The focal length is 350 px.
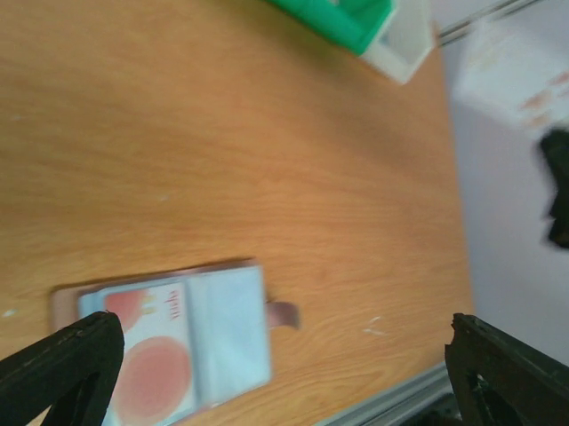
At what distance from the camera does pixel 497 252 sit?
2.259 feet

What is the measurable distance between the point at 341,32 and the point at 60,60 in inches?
12.26

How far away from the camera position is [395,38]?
54.1 centimetres

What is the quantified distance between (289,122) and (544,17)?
670 mm

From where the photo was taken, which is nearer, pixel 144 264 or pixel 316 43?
pixel 144 264

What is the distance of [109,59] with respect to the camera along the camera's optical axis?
24.6 cm

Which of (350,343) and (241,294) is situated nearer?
(241,294)

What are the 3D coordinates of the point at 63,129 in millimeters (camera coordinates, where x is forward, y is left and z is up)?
(218, 138, 51)

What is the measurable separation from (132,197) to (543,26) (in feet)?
2.78

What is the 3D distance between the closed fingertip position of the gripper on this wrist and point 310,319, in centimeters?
26.7

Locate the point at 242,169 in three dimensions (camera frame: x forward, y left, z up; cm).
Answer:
(31.6, 3.6, 3.8)

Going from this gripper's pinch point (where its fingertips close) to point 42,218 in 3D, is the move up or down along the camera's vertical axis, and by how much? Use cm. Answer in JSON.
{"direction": "up", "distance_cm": 2.9}

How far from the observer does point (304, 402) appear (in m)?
0.33

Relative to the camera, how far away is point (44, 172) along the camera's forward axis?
20.7 centimetres

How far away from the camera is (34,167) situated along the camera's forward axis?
0.20m

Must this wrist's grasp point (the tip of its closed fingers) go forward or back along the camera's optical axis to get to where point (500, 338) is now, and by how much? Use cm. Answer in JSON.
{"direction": "back", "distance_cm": 1.9}

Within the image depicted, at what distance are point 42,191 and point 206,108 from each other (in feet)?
0.47

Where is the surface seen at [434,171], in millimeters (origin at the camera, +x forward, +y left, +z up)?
(644, -283, 72)

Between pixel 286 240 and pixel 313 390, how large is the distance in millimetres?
149

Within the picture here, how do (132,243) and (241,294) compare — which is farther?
(241,294)

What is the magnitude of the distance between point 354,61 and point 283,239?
0.993ft

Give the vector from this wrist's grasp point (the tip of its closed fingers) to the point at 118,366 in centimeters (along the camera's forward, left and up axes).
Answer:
(-0.1, 4.5, -0.9)

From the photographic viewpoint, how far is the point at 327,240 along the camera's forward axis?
38.8cm

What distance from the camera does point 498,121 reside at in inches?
28.34

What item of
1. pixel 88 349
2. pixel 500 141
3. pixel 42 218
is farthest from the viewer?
pixel 500 141

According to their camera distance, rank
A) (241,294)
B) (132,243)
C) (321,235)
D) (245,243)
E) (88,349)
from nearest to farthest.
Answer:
(88,349), (132,243), (241,294), (245,243), (321,235)

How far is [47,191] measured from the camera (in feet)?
0.68
